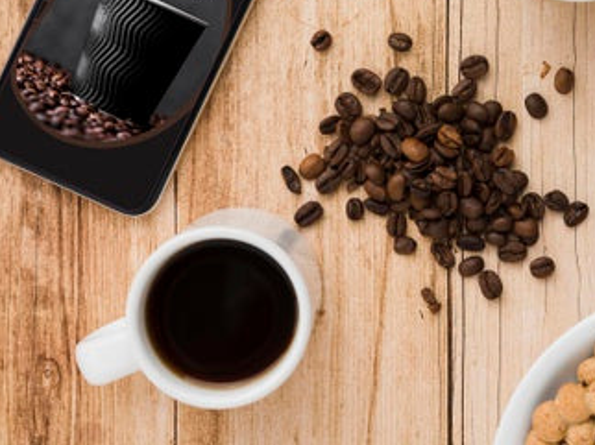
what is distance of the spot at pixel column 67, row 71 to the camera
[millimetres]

573 mm

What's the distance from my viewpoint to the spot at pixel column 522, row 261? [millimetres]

572 mm

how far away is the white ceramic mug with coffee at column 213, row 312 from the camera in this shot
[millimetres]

548 mm

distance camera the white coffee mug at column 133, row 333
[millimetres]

527 mm

